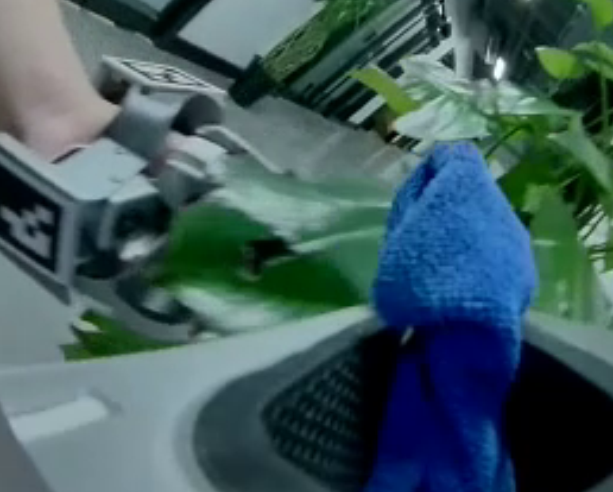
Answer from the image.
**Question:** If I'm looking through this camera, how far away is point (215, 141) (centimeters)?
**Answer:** about 23.3 centimeters

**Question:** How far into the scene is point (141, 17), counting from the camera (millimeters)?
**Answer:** about 2378 millimeters

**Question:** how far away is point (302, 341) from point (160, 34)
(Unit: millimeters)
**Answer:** about 3140 millimeters

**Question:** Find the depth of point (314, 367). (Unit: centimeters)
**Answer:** about 8.0 centimeters

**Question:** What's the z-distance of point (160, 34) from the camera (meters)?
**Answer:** about 2.561 meters

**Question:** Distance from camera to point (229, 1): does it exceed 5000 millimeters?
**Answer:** no

